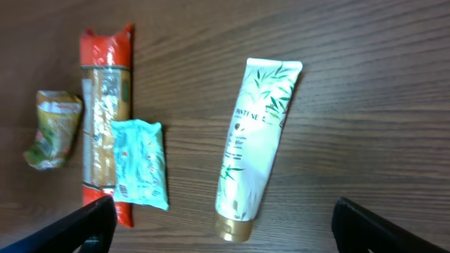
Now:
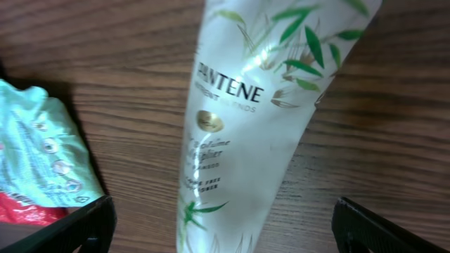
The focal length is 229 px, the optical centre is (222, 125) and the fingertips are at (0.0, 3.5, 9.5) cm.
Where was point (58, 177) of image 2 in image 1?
[148, 175]
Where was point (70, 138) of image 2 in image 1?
[160, 153]
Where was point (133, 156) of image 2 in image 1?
[191, 165]
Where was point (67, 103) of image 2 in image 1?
[163, 135]
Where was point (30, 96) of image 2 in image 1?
[153, 127]
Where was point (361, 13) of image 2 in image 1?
[285, 92]
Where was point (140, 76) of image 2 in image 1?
[205, 121]
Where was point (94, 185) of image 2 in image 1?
[164, 185]
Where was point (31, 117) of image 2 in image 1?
[148, 139]
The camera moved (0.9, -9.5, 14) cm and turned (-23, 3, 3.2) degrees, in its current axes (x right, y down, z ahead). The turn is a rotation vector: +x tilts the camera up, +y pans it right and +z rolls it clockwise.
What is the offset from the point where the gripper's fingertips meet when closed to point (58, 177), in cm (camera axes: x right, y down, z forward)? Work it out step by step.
Match in image 1: (148, 175)
Lens distortion: small
Corrected for the turn = (148, 175) rotated by (23, -3, -3.2) degrees = (136, 86)
Parallax in y = 86 - 177 = -91 px
Pixels from centre = 86 - 125 = -39 px
Depth = (focal length * move down - pixels from centre * move ahead) / parallax = (229 * (-9.5) - (-39) * 14) / (-91) = (-2175.5 - (-546)) / (-91) = -1629.5 / (-91) = 17.9 cm
Right of the camera: about -13.1 cm
Down from the camera: about 4.1 cm
Offset = (right, down, depth) - fingertips = (-13.1, 4.1, 17.9) - (0.0, 3.5, 9.5) = (-13.1, 0.6, 8.4) cm
Would closing now pinch that exact spot? no
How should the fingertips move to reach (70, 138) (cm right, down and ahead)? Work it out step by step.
Match in image 1: (160, 153)
Lens distortion: small
Corrected for the turn = (160, 153) rotated by (23, -3, -3.2) degrees = (144, 63)
Parallax in y = 63 - 138 = -75 px
Pixels from centre = 63 - 125 = -62 px
Depth = (focal length * move down - pixels from centre * move ahead) / parallax = (229 * (-9.5) - (-62) * 14) / (-75) = (-2175.5 - (-868)) / (-75) = -1307.5 / (-75) = 17.4 cm
Right of the camera: about -11.7 cm
Down from the camera: about 1.0 cm
Offset = (right, down, depth) - fingertips = (-11.7, 1.0, 17.4) - (0.0, 3.5, 9.5) = (-11.7, -2.5, 7.9) cm
Would closing now pinch that exact spot? no
